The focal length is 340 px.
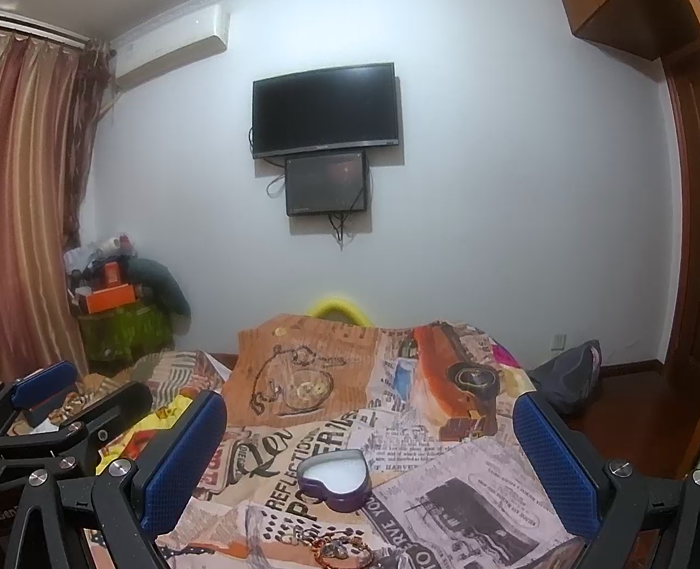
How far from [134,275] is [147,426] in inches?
45.54

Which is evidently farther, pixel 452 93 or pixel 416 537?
pixel 452 93

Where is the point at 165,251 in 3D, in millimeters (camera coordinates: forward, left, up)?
(1821, 1102, 208)

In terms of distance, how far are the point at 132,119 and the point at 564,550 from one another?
261.8cm

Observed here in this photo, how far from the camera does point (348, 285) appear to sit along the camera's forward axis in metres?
1.712

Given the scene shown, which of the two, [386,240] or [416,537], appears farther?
[386,240]

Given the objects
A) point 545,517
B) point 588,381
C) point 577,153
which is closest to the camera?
point 545,517

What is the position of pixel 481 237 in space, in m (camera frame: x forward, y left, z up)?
(1.564, -0.639, 0.234)

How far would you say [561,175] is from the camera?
143.0 cm

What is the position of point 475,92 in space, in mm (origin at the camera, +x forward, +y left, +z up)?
(1421, -609, 966)

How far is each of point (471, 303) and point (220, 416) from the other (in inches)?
65.66

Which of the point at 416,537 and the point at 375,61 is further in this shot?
the point at 375,61

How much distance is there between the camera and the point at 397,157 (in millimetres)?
1549

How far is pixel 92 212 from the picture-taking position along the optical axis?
185.8cm

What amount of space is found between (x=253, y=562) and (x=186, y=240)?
1.828 m

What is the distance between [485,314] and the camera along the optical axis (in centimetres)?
163.9

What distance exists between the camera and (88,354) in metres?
1.507

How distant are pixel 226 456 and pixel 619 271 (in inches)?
78.93

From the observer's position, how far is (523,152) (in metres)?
1.444

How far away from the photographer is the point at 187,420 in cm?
9.1

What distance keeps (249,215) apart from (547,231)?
5.054 ft

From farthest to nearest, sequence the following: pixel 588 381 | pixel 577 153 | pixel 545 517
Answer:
pixel 577 153
pixel 588 381
pixel 545 517

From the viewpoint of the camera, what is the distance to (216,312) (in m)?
1.847
